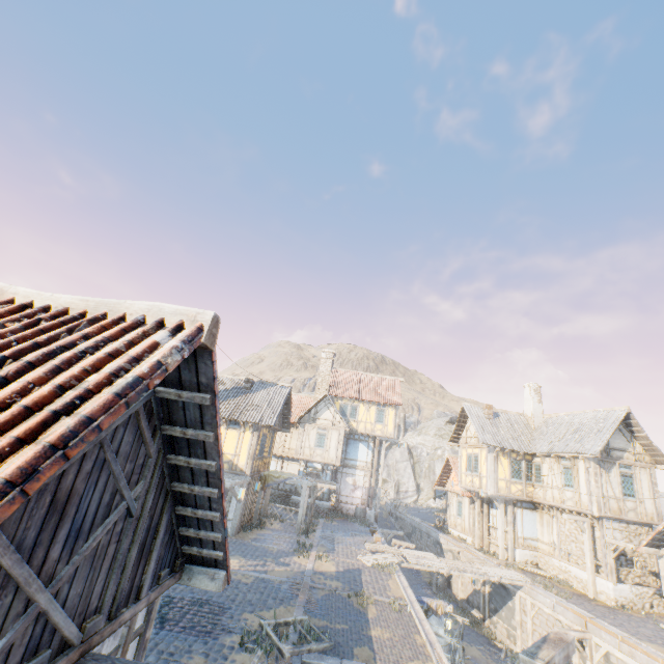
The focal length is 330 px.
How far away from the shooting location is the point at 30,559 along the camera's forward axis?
2320 millimetres

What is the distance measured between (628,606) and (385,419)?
58.9 feet

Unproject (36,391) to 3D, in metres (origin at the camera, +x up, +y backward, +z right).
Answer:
(-0.37, -2.08, -1.85)

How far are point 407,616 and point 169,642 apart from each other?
26.1 feet

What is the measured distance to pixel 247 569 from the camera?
13.6 meters

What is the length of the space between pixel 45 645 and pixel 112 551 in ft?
2.37

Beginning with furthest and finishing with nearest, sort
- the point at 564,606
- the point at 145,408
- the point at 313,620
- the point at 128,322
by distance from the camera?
the point at 564,606
the point at 313,620
the point at 145,408
the point at 128,322

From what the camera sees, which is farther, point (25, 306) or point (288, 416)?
point (288, 416)

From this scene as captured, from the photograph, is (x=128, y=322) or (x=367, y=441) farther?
(x=367, y=441)

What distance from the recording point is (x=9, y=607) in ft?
7.26

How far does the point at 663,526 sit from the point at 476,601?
1206 cm

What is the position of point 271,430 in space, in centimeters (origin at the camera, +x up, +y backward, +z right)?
(-684, -2316, -423)

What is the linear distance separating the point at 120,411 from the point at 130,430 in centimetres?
141

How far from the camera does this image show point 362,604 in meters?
11.9

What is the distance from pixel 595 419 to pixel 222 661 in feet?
74.6

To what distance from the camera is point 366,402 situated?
31.0m

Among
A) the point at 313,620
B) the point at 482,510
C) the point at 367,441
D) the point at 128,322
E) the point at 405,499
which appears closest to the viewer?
the point at 128,322

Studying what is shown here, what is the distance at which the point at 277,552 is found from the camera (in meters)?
16.3

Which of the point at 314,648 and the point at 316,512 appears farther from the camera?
the point at 316,512

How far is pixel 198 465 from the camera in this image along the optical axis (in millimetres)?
3875

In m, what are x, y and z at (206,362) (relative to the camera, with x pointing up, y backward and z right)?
(-0.30, -3.30, -1.24)

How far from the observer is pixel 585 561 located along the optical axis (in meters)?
17.9

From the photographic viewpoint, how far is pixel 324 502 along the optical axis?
1091 inches
